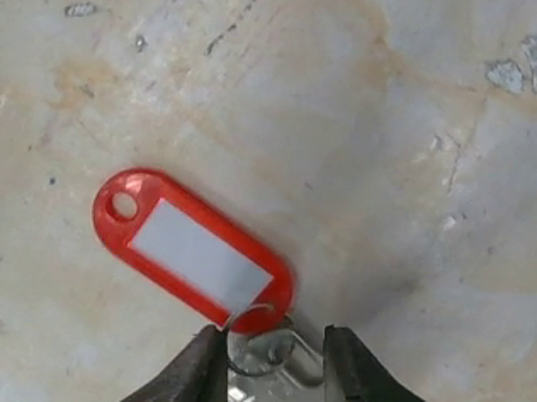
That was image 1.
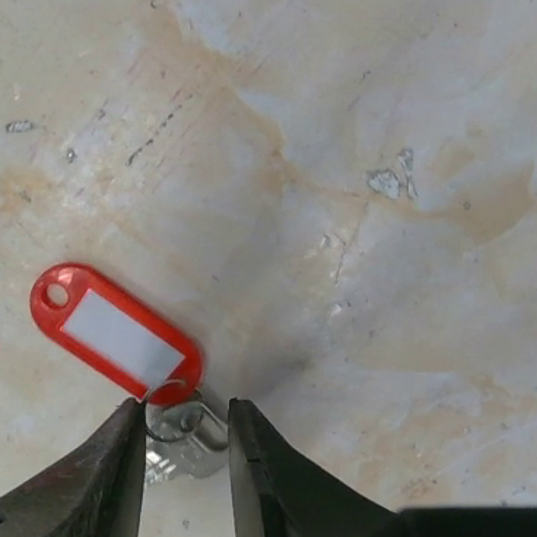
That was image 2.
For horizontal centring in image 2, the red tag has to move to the right.
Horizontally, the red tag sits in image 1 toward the left.
